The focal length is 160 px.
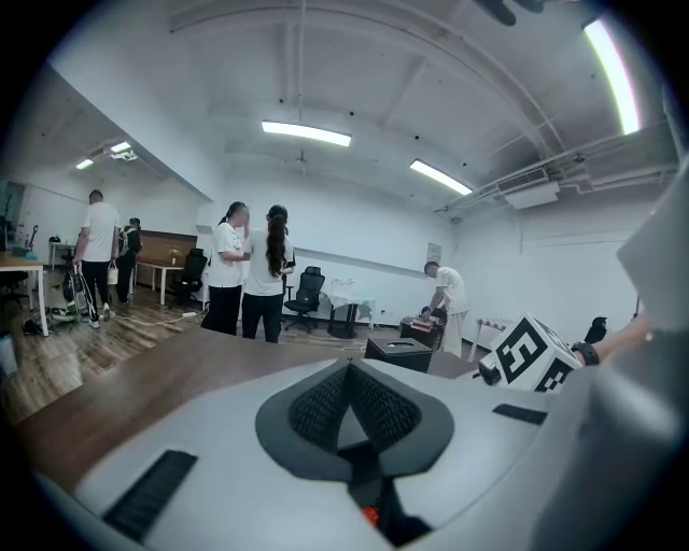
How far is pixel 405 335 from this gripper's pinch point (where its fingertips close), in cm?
272.5

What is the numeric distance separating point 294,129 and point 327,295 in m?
2.582

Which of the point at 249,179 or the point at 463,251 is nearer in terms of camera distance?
the point at 249,179

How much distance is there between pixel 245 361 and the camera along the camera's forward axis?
1.540ft

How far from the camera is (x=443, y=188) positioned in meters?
3.235

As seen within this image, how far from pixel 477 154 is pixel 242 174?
4.781 m

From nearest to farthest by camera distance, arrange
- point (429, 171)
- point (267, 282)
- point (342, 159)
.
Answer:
point (267, 282)
point (429, 171)
point (342, 159)

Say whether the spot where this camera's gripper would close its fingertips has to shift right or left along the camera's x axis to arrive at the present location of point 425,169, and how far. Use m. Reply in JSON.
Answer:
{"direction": "right", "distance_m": 1.226}

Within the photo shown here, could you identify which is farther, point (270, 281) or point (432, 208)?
point (432, 208)

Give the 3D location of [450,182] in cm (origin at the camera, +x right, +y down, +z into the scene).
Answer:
(175.1, -160.8, 226.9)

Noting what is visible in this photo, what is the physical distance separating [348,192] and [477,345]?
4653mm

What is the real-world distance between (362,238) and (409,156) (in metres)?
1.953

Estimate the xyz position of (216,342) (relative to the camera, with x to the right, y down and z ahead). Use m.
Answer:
(-0.521, 0.265, 0.522)

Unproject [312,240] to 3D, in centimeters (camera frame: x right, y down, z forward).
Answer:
(-74.1, -77.6, 338.7)

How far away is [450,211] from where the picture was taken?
3.686m

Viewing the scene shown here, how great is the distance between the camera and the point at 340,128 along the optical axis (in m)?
2.207

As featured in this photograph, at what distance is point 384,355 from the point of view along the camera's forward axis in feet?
1.651

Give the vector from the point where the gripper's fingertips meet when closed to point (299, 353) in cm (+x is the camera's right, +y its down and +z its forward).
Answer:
(-20.3, 26.2, 50.6)

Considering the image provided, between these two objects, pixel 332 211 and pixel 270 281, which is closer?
pixel 270 281

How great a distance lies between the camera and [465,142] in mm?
1916

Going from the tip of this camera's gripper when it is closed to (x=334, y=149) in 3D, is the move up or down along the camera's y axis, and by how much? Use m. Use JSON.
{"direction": "up", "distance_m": 2.537}

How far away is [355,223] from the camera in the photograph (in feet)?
11.617

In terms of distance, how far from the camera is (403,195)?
11.736 ft

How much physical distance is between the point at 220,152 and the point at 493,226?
246.80 inches

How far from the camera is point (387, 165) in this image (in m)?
2.922

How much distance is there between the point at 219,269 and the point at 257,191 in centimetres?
259.7

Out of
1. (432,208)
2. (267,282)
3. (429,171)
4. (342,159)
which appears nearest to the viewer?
(267,282)
